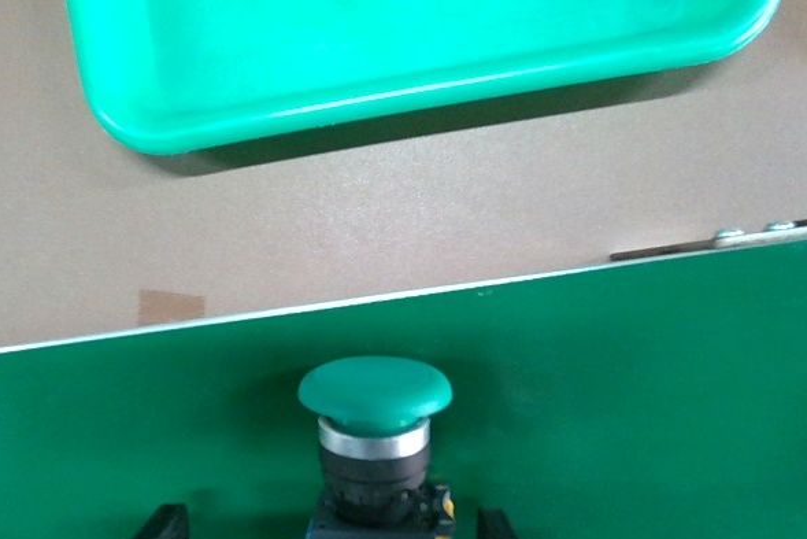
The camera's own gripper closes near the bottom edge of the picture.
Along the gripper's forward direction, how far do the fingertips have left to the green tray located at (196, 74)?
7.3 cm.
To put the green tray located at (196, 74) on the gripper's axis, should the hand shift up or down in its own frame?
Up.
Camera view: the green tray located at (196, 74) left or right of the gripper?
Left.
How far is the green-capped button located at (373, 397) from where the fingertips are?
5.6 cm.
